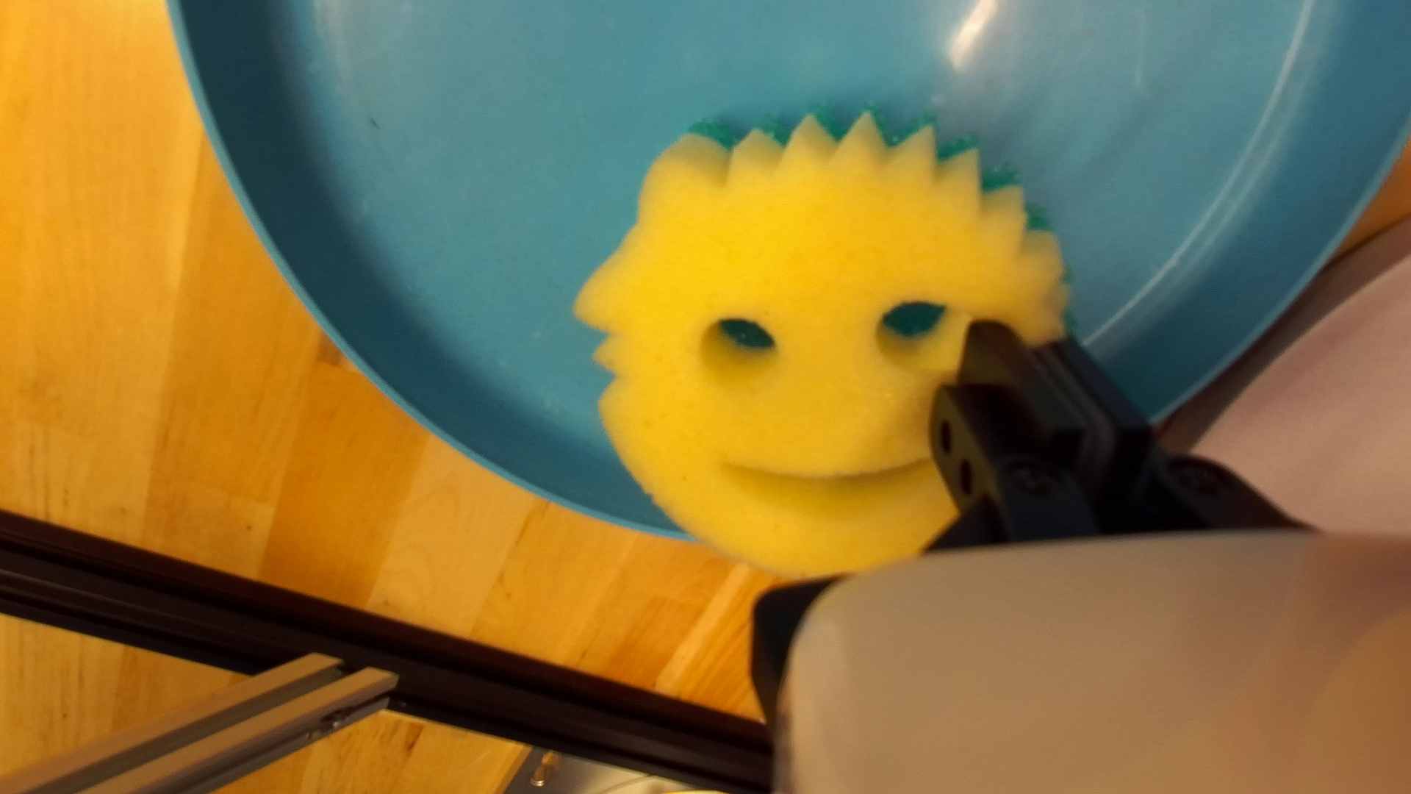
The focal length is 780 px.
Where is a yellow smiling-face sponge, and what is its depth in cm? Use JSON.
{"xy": [824, 398], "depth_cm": 16.0}
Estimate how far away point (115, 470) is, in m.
0.230
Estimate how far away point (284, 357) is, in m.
0.213
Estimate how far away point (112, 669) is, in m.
0.277
